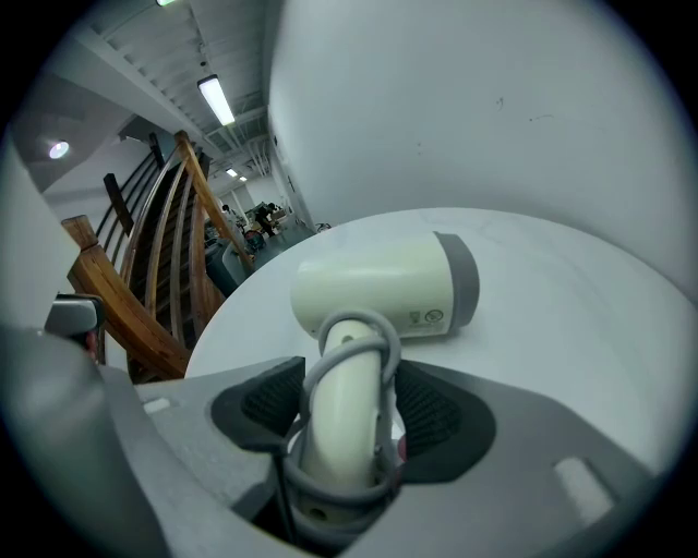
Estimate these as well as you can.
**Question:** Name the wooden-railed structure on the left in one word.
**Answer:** Staircase

**Question:** From the camera's point of view, which is nearer: the hair dryer seen at (x=382, y=287) or the surface at (x=233, y=366)?
**Answer:** hair dryer seen at (x=382, y=287)

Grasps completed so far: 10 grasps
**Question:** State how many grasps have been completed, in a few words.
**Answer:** 10 grasps

**Question:** For the log: distance between the surface at (x=300, y=237) and the surface at (x=278, y=299)? I need it in inches. Leave out the unit.
**Answer:** 135.7

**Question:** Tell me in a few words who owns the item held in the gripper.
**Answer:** Can't tell from the photo.

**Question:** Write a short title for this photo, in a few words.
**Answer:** Gripper holding a hair dryer

**Question:** Based on this photo, what's the distance between the surface at (x=233, y=366) and the hair dryer seen at (x=382, y=287)? I need it in inches. Leave out the unit.
**Answer:** 7.5

